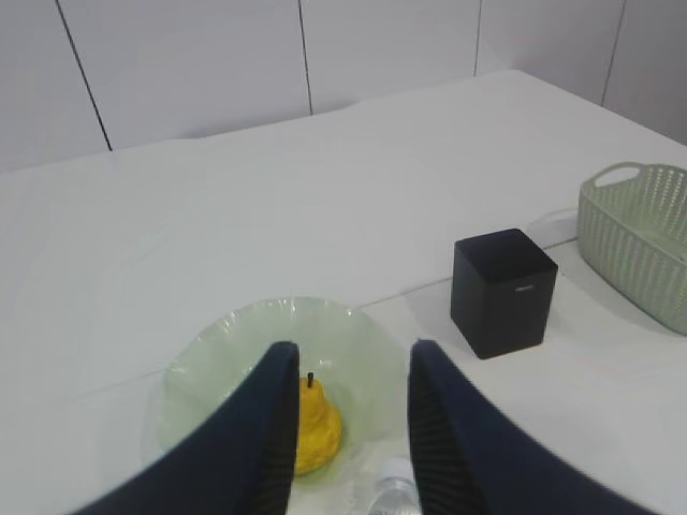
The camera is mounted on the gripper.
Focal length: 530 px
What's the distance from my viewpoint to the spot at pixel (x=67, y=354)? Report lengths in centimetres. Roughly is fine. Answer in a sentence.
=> In camera coordinates, the spot at pixel (x=67, y=354) has a depth of 59 centimetres.
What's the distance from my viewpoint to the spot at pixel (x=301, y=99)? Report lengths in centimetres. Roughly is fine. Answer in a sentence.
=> In camera coordinates, the spot at pixel (x=301, y=99) has a depth of 106 centimetres.
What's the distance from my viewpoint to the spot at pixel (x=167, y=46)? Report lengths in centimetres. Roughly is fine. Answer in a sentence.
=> In camera coordinates, the spot at pixel (x=167, y=46) has a depth of 92 centimetres.
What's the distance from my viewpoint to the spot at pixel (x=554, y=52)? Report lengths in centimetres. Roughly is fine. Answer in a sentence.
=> In camera coordinates, the spot at pixel (x=554, y=52) has a depth of 123 centimetres.
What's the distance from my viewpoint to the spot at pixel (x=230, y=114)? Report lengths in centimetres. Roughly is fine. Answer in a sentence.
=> In camera coordinates, the spot at pixel (x=230, y=114) has a depth of 103 centimetres.
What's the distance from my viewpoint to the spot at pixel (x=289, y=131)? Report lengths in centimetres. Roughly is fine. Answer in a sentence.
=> In camera coordinates, the spot at pixel (x=289, y=131) has a depth of 102 centimetres.
